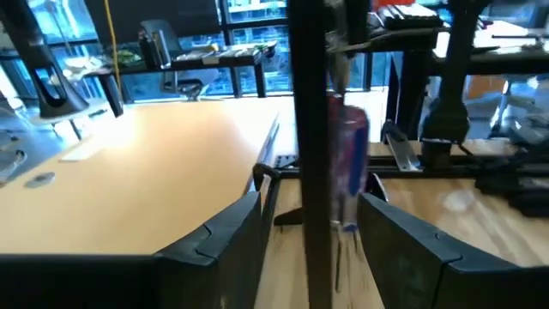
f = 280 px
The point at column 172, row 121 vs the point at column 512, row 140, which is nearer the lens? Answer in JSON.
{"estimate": "point at column 512, row 140"}

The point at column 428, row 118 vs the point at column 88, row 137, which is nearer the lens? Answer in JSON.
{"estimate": "point at column 428, row 118"}

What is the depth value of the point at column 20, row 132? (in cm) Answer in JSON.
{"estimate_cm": 295.4}

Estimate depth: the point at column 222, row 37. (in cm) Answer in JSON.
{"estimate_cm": 319.5}

